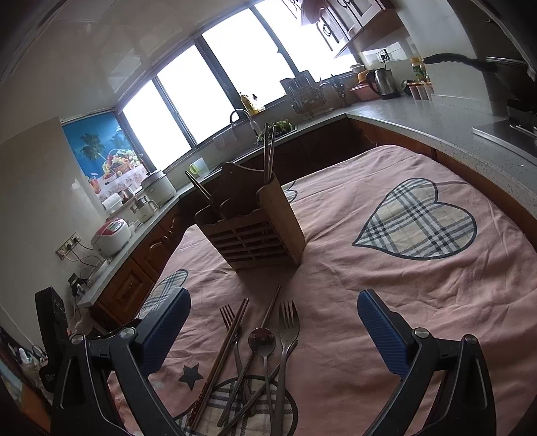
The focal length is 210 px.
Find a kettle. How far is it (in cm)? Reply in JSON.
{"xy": [383, 77], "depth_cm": 93.3}
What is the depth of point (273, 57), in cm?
149.9
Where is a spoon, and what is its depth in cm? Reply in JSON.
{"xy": [261, 341], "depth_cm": 22.0}
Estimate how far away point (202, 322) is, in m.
0.318
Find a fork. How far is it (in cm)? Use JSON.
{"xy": [289, 324], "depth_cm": 24.3}
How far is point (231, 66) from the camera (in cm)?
158.0
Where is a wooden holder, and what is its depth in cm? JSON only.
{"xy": [256, 230], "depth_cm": 30.8}
